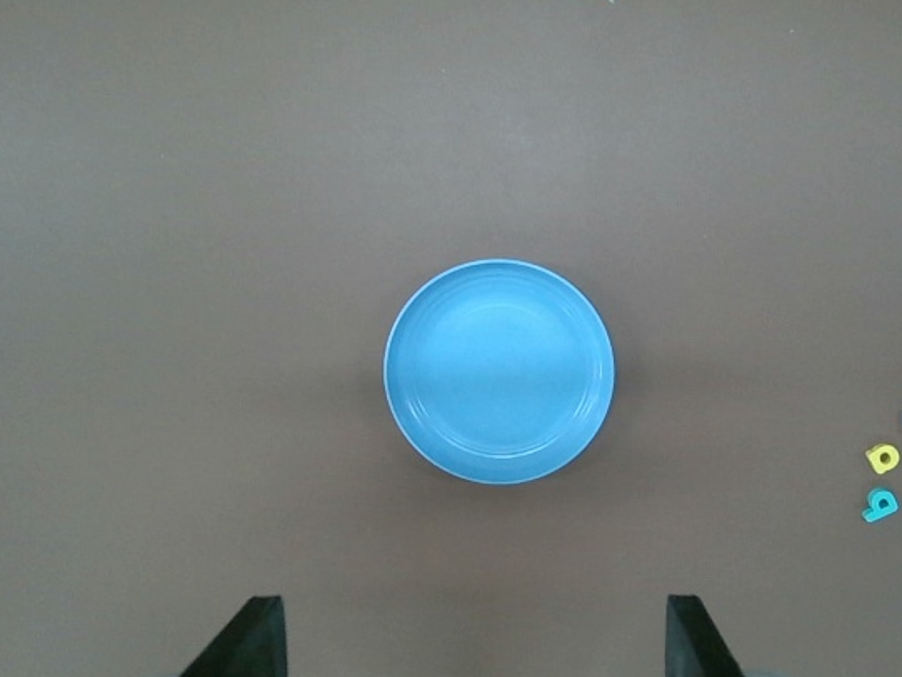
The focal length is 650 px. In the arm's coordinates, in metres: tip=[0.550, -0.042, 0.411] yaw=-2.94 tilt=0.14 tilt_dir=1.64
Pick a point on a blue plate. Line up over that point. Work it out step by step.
Blue plate: pixel (501, 354)
Going straight down, the gripper lands at: (515, 332)
Gap right in the image ≈ -0.013 m
Gap up in the image ≈ -0.019 m
Image right, in the arm's axes = (cos(yaw), sin(yaw)) = (cos(-2.94), sin(-2.94)) = (-0.980, -0.200)
Image up, in the arm's axes = (-sin(yaw), cos(yaw)) = (0.200, -0.980)
Move = gap right × image right + gap up × image up = -0.013 × (-0.980, -0.200) + (-0.019) × (0.200, -0.980) = (0.009, 0.021) m
New position = tip + move = (0.550, -0.042) + (0.009, 0.021) = (0.559, -0.021) m
Length of the move = √(0.009² + 0.021²) = 0.023 m
Lined up before the move (within 0.02 m)? 0.023 ≥ 0.02, so no
